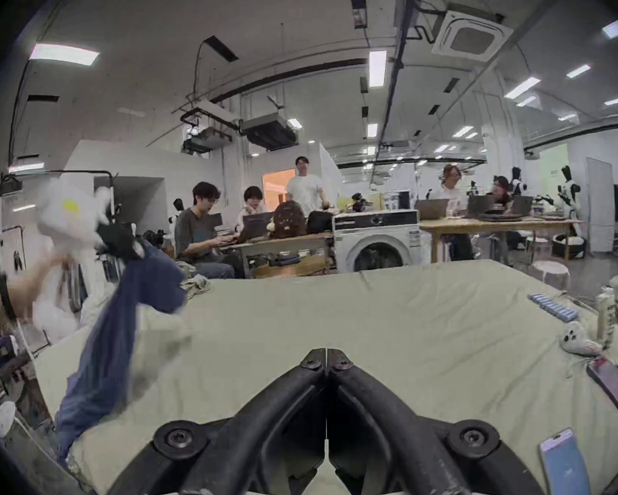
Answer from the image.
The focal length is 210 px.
The straight-line distance between the surface at (345, 72) and the surface at (239, 180) is 463 cm.
Taking depth into account, the surface at (266, 194) and the surface at (505, 250) are 627 cm apart.
From where the picture was taken, the surface at (395, 86) is about 358 cm away.
The surface at (345, 72) has a depth from the camera of 499 cm.
The surface at (239, 180) has a depth from the camera of 604 cm.
Of the surface at (505, 250) and the surface at (266, 194), the one in front from the camera's view is the surface at (505, 250).
In the comparison between the surface at (194, 369) and the surface at (362, 134), the closer to the camera is the surface at (194, 369).
